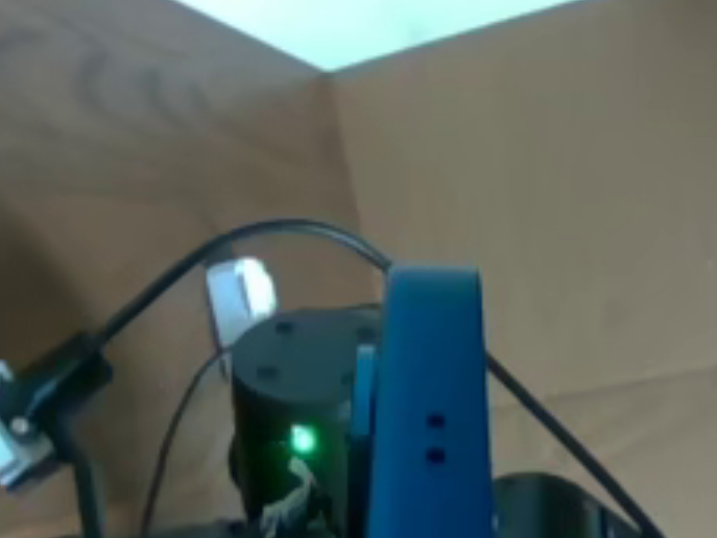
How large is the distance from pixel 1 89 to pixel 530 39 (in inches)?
25.83

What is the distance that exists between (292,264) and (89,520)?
55.7 cm

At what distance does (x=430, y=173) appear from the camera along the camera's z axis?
1110mm

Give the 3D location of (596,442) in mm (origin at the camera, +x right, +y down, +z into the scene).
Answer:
(252, 182, 1070)

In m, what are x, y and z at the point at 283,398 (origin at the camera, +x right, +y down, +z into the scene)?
(-0.023, 0.039, 0.316)

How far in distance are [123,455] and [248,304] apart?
17.0 centimetres

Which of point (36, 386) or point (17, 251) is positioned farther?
point (17, 251)

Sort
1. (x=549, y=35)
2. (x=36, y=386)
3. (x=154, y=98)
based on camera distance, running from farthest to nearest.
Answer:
1. (x=549, y=35)
2. (x=154, y=98)
3. (x=36, y=386)

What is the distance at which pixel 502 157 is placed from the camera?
1.082 meters

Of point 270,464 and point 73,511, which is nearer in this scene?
point 270,464

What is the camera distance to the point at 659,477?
1051mm

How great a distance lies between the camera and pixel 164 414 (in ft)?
2.084

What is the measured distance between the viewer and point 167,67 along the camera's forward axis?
74.8 cm

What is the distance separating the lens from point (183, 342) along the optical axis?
0.684 metres

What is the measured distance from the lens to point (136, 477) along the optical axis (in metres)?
0.591

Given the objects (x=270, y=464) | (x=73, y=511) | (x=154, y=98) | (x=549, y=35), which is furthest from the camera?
(x=549, y=35)

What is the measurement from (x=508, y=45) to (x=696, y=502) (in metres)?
0.516

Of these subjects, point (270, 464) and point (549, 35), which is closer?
point (270, 464)

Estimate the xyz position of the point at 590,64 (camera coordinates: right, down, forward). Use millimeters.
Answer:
(243, -215, 1044)

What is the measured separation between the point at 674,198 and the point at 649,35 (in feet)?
0.557

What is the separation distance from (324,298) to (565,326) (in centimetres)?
26.8

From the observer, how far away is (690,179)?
101.9 centimetres

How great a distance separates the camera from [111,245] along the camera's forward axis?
2.035 feet
